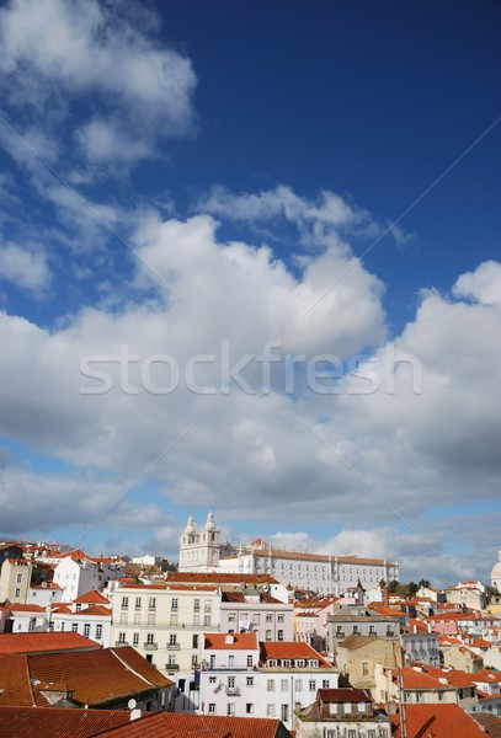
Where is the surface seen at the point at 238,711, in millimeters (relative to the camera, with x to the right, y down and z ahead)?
(-1026, 28587, 51406)

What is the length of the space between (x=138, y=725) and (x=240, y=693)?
31.1 meters

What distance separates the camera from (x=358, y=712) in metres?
45.6

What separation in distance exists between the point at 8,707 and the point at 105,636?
127ft

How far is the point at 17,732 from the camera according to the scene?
2411cm

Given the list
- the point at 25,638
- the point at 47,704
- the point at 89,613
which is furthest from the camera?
the point at 89,613

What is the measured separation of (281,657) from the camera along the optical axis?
5403cm

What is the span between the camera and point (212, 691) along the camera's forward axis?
51844mm

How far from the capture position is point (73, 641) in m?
48.6

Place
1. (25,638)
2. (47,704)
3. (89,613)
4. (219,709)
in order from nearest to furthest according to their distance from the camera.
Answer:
(47,704) → (25,638) → (219,709) → (89,613)

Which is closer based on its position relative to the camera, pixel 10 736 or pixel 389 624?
pixel 10 736

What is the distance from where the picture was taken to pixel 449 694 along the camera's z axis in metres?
53.2

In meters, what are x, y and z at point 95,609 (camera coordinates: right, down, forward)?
(-16.83, 26.11, 66.88)

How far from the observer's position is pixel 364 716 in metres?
45.2

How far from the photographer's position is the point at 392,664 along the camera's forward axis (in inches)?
2446

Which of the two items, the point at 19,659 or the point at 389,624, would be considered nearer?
the point at 19,659

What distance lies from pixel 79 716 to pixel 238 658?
2987 centimetres

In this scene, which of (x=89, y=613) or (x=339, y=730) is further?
(x=89, y=613)

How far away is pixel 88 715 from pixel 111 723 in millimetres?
1276

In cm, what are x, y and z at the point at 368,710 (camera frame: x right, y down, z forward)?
(873, 2525, 4556)

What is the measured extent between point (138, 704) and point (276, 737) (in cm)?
1378

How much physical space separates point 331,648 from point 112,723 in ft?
164

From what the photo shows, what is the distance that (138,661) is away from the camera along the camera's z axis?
48.0 meters
